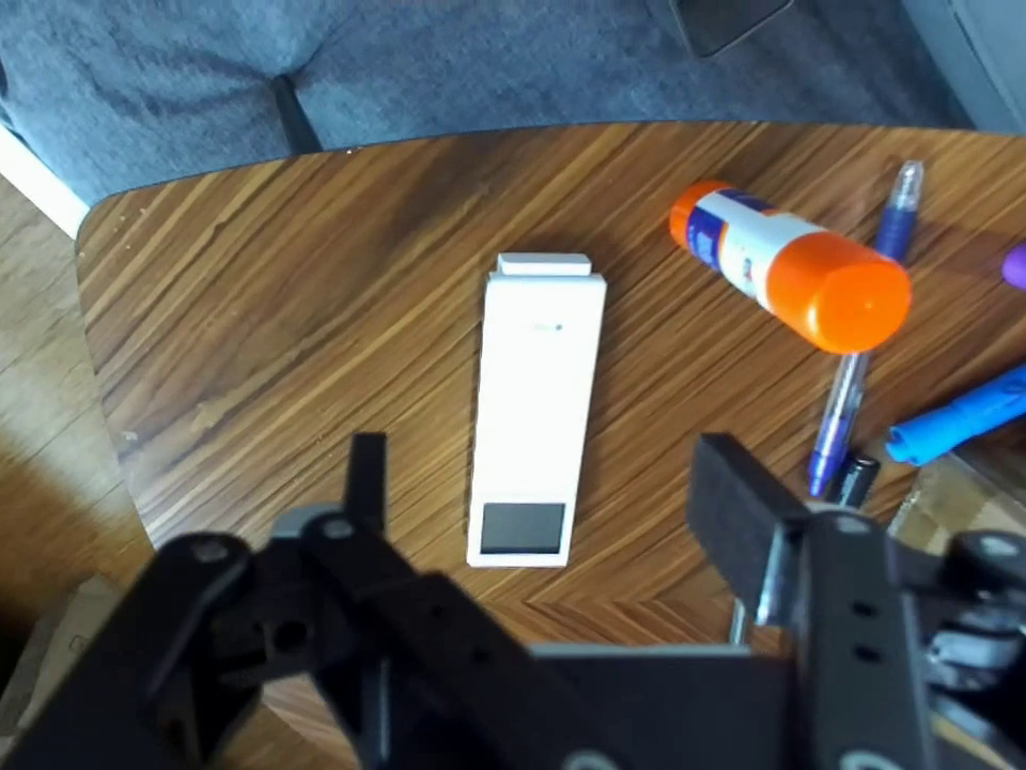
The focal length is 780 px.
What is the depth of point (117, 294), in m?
0.30
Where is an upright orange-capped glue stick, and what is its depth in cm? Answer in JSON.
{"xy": [788, 267], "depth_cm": 21.3}
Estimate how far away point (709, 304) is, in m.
0.31
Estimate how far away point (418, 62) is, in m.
0.71
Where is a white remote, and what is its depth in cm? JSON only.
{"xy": [531, 407], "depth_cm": 30.4}
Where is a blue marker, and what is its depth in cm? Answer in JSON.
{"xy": [984, 401], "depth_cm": 31.4}
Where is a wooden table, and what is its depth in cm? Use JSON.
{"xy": [265, 354], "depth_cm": 31.2}
